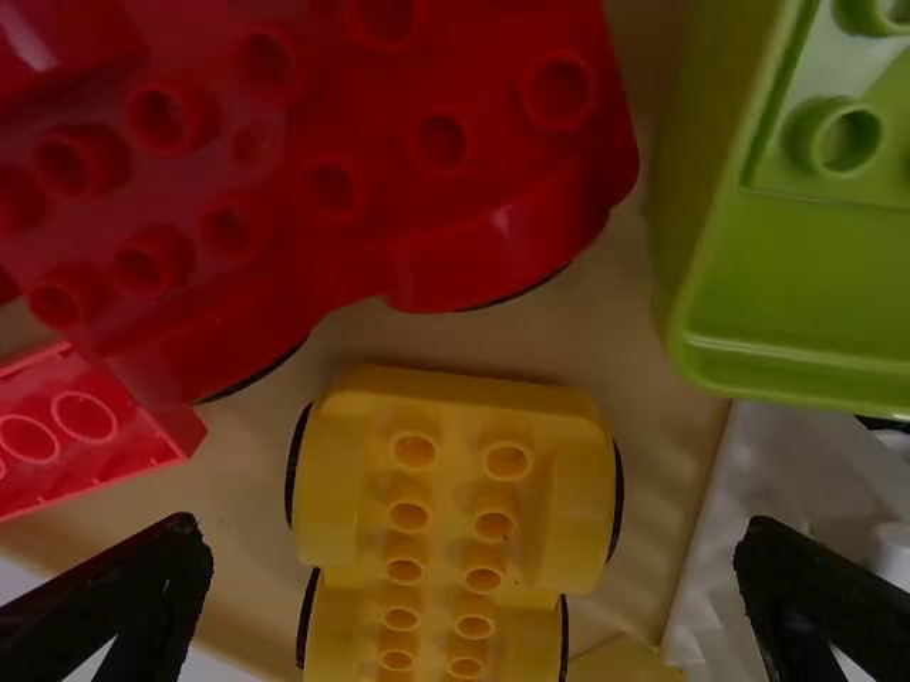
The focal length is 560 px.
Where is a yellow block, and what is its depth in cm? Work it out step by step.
Position in the image: (457, 496)
Opposite edges: (293, 524), (612, 524)
Size in the image = 612 − 293 = 319 px
True size ≈ 5.5 cm
Depth = focal length × true size ÷ size in the image = 560 × 5.5 ÷ 319 = 9.7 cm
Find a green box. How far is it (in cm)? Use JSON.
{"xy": [778, 205], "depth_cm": 7.3}
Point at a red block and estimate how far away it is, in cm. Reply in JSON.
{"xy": [77, 436], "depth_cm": 10.8}
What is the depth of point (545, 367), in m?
0.113
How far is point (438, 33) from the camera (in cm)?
6.3
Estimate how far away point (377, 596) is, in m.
0.118
